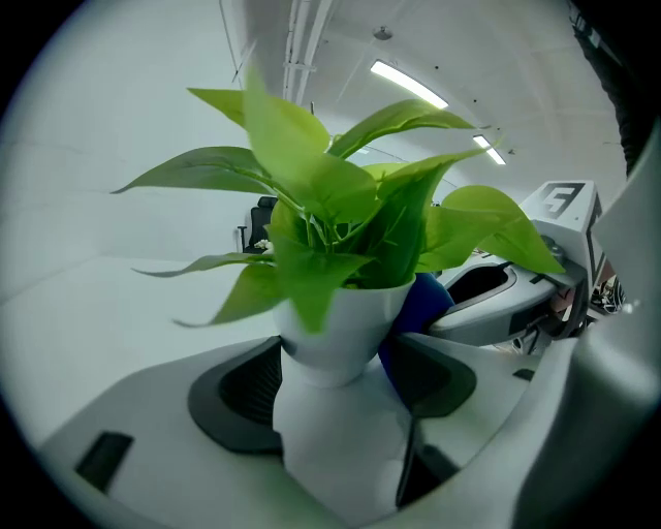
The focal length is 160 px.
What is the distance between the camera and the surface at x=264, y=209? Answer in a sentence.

The depth of the surface at x=264, y=209 is 2046 mm.

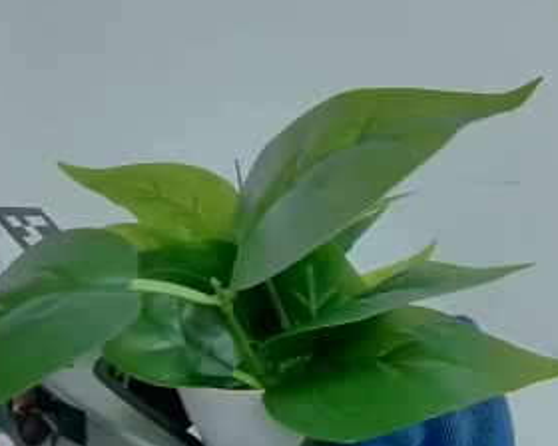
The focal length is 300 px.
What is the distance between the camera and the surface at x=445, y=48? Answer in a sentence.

The depth of the surface at x=445, y=48 is 845 mm.

